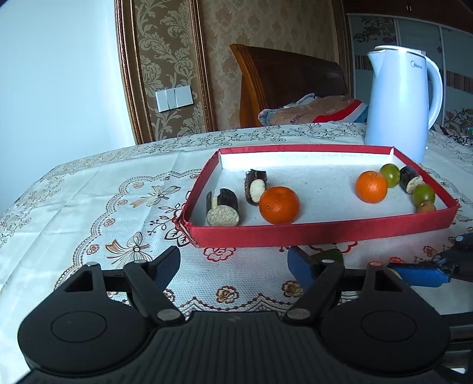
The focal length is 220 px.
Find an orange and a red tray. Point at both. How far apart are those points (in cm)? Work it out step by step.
Orange: pixel (278, 204), depth: about 21.6 cm
Red tray: pixel (322, 174), depth: about 31.5 cm
Offset in the image plane: about 9.9 cm
Depth offset = 31.5 - 21.6 = 9.9 cm
Distance = sqrt(offset in the image plane^2 + depth offset^2) = sqrt(9.9^2 + 9.9^2) = 14.0 cm
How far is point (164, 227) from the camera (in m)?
0.245
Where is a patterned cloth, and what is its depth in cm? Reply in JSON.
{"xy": [107, 208], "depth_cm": 29.5}
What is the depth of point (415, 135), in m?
0.312
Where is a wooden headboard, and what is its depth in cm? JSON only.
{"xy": [276, 79], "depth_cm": 121.6}
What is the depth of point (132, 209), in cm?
28.5
